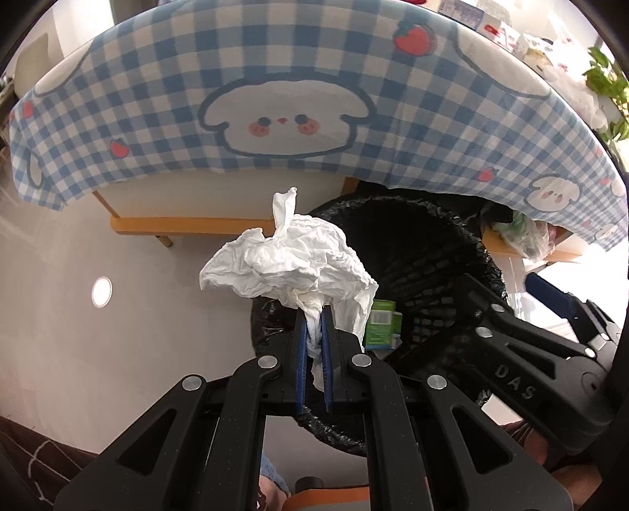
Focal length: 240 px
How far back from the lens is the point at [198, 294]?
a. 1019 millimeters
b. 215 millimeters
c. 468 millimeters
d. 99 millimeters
c
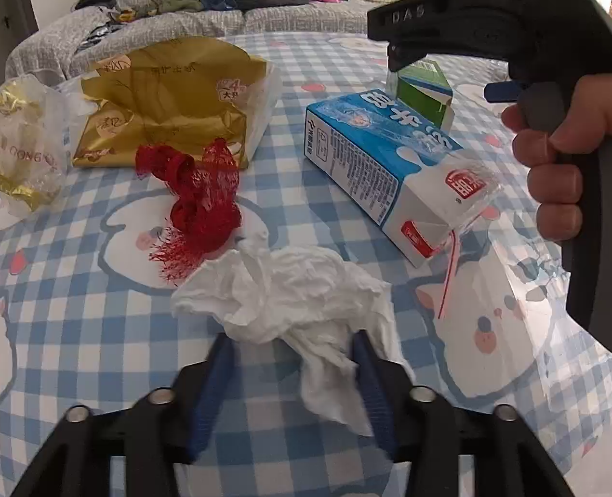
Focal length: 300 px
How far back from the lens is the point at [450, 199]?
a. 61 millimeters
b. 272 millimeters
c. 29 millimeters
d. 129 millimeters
d
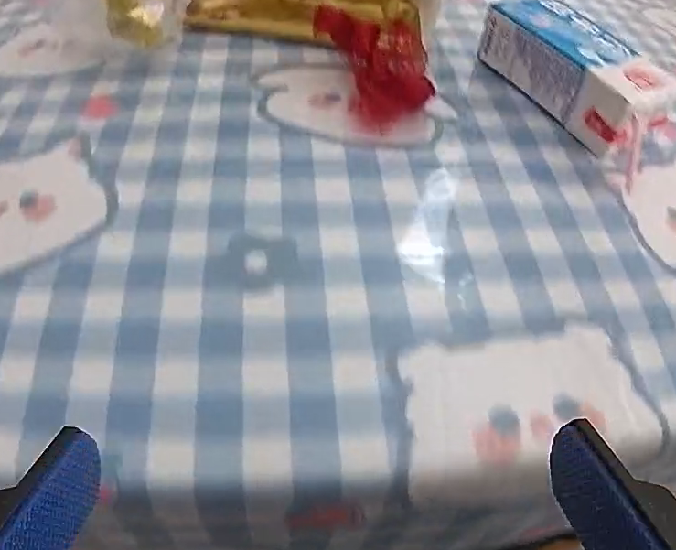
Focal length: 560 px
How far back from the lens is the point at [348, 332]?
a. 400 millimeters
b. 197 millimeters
b
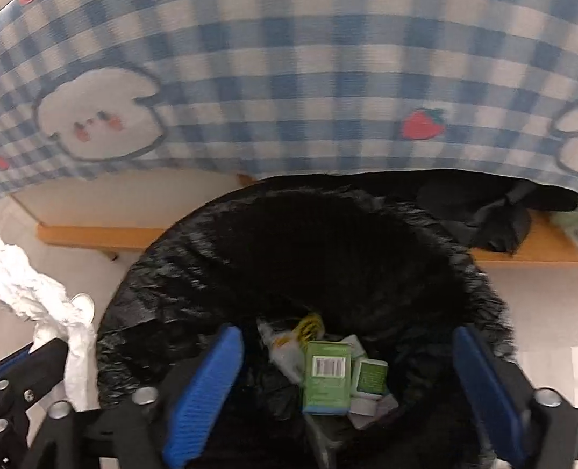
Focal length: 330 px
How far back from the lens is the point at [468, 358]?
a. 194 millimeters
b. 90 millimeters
b
